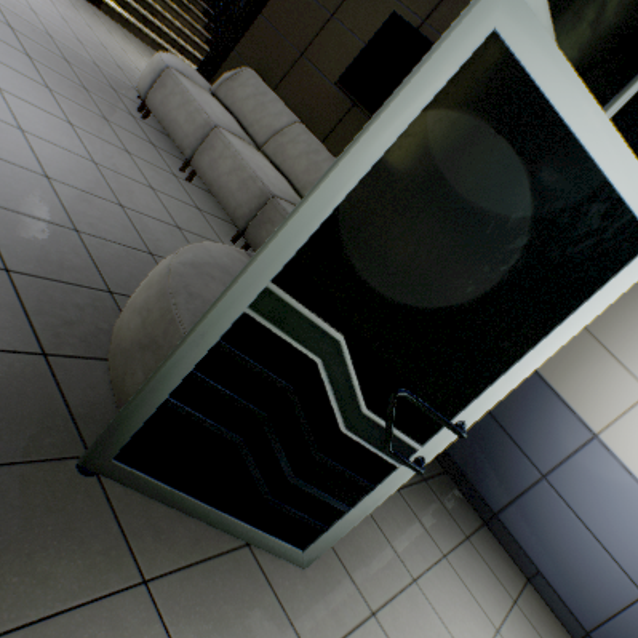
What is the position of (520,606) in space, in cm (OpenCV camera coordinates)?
(138, 196, 329)

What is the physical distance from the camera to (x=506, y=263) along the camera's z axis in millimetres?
1611

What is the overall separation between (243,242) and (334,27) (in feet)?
8.42

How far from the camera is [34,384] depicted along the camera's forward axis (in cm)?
201

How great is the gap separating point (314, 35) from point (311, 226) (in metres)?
4.98

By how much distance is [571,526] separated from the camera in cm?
359

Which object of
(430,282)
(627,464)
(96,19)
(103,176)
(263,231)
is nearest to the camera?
(430,282)

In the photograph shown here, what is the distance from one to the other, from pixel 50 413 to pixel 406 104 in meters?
1.63

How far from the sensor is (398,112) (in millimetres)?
1386

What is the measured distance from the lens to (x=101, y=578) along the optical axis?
1612 millimetres

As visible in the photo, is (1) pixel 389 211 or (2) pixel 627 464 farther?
(2) pixel 627 464

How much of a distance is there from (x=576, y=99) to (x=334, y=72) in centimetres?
451

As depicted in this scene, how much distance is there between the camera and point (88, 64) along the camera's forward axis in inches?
225

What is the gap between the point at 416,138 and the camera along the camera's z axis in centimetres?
143

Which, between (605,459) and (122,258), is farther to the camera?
(605,459)

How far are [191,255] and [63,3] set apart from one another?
21.4ft

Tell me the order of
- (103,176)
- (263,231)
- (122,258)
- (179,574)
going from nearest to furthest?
(179,574) < (122,258) < (103,176) < (263,231)

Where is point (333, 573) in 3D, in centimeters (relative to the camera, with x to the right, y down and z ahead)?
(7, 117, 231)

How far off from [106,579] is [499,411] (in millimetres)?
3195

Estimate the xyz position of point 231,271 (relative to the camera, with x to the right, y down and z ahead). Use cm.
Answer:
(-38, -21, 236)

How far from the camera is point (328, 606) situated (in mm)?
2133

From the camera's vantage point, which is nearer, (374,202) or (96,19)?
(374,202)

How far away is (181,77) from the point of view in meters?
5.43
